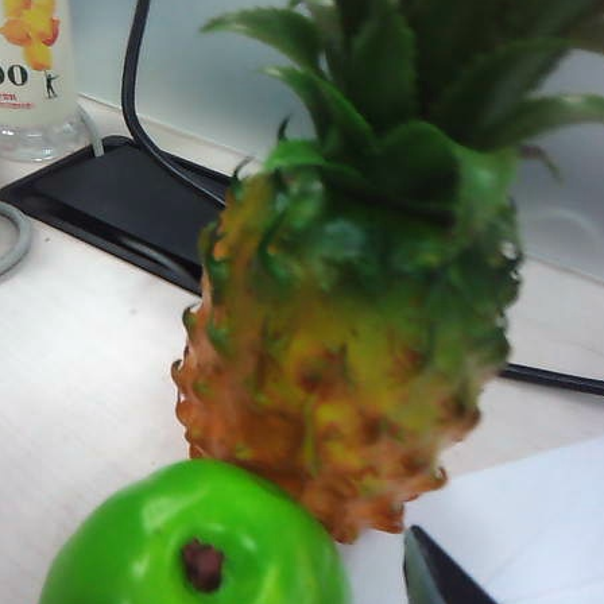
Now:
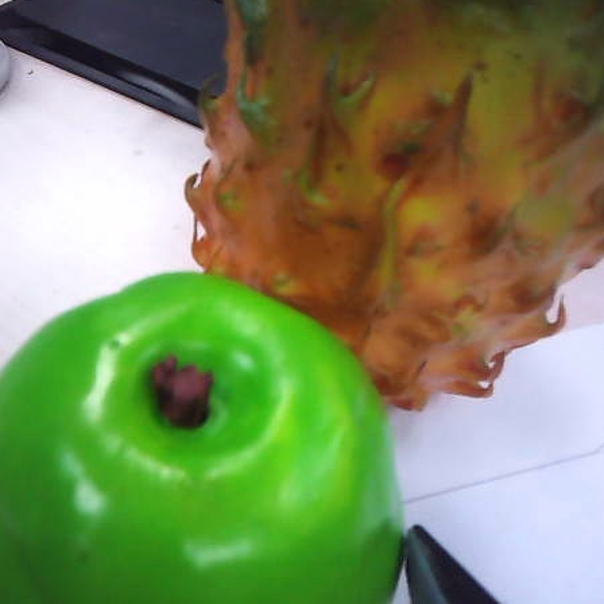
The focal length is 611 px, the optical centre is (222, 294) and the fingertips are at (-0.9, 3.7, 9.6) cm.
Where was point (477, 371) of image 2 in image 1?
[388, 515]
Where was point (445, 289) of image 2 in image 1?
[352, 462]
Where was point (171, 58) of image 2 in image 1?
[161, 229]
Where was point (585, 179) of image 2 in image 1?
[433, 395]
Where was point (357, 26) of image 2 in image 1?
[280, 300]
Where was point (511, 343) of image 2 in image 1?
[410, 495]
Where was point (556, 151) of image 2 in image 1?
[408, 380]
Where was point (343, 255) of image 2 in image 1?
[281, 435]
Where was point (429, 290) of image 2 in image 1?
[341, 462]
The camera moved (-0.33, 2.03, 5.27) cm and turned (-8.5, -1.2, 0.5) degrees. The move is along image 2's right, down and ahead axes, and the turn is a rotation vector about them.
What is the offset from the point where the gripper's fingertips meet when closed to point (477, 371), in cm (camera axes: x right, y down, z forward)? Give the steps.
Match in image 1: (388, 515)
Lens distortion: small
With the camera's turn undone = (388, 515) rotated by (8.5, 1.2, -0.5) degrees = (396, 417)
Parallax in x = 396 - 477 = -81 px
Pixels from centre = 396 - 222 = 174 px
Depth = (focal length * move right - pixels from centre * move ahead) / parallax = (611 * (-0.33) - 174 * 5.27) / (-81) = (-201.63 - 916.98) / (-81) = -1118.61 / (-81) = 13.8 cm
Right of the camera = (x - centre x) * depth / focal length = (477 - 222) * 13.8 / 611 = 5.8 cm
Down from the camera = (y - centre y) * depth / focal length = (371 - 294) * 13.8 / 611 = 1.7 cm
From the fingertips = (right, down, depth) - fingertips = (5.8, 1.7, 13.8) - (-0.9, 3.7, 9.6) = (6.7, -2.0, 4.2) cm
Would closing now pinch that exact spot? no
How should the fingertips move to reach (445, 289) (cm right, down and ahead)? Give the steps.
Match in image 1: (352, 462)
Lens distortion: small
With the camera's turn undone = (352, 462) rotated by (8.5, 1.2, -0.5) degrees = (363, 367)
Parallax in x = 363 - 445 = -82 px
Pixels from centre = 363 - 222 = 141 px
Depth = (focal length * move right - pixels from centre * move ahead) / parallax = (611 * (-0.33) - 141 * 5.27) / (-82) = (-201.63 - 743.07) / (-82) = -944.7 / (-82) = 11.5 cm
Right of the camera = (x - centre x) * depth / focal length = (445 - 222) * 11.5 / 611 = 4.2 cm
Down from the camera = (y - centre y) * depth / focal length = (289 - 294) * 11.5 / 611 = -0.1 cm
From the fingertips = (right, down, depth) - fingertips = (4.2, -0.1, 11.5) - (-0.9, 3.7, 9.6) = (5.1, -3.8, 1.9) cm
Would closing now pinch that exact spot? no
